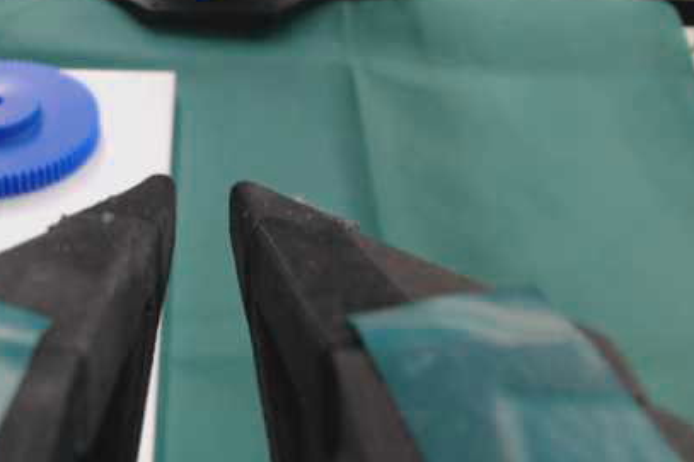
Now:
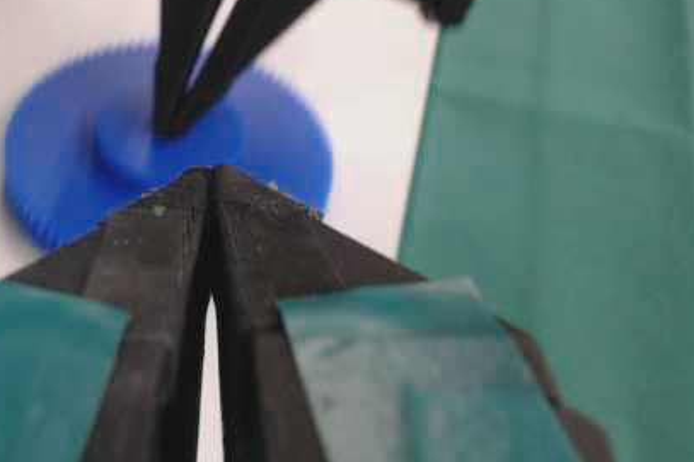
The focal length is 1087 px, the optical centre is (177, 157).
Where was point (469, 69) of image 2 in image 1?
[195, 331]
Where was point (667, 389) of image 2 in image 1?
out of view
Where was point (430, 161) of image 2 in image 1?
[170, 434]
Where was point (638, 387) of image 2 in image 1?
out of view
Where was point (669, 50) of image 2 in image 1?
hidden
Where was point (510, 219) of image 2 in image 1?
out of view
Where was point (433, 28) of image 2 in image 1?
hidden
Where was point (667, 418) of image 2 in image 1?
out of view
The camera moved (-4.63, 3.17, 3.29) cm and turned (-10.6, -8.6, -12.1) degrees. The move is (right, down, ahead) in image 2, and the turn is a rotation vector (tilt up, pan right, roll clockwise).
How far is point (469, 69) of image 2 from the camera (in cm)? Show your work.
In image 1: (195, 331)
Lens distortion: small
With the camera's turn undone = (195, 331) rotated by (10.6, 8.6, 12.1) degrees = (342, 148)
Disparity in x = 342 - 469 = -127 px
Pixels from centre = 342 - 177 = 165 px
Depth = (focal length · move right - pixels from centre · move ahead) / disparity = (1087 · (-4.63) - 165 · 3.29) / (-127) = (-5032.81 - 542.85) / (-127) = -5575.66 / (-127) = 43.9 cm
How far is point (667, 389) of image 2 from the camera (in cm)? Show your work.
In image 1: out of view, so can't triangulate
Depth by eye ≈ 34.1 cm
